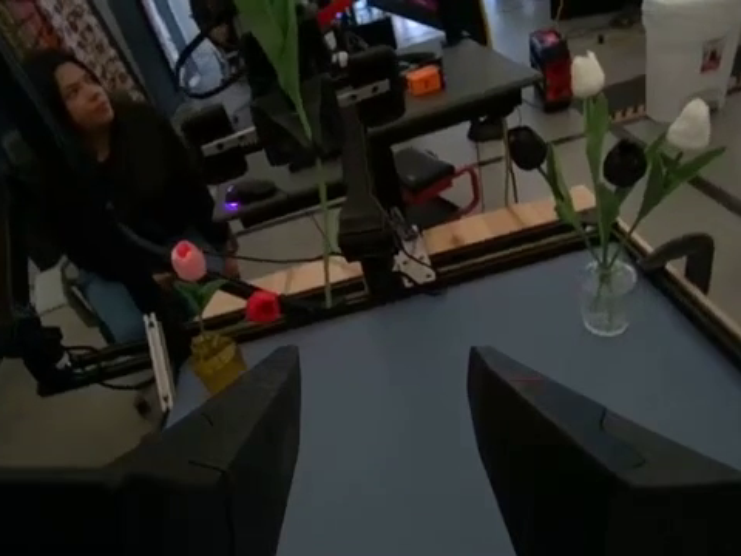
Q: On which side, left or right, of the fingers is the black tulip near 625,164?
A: right
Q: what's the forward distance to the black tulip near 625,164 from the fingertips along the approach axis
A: 0.335 m
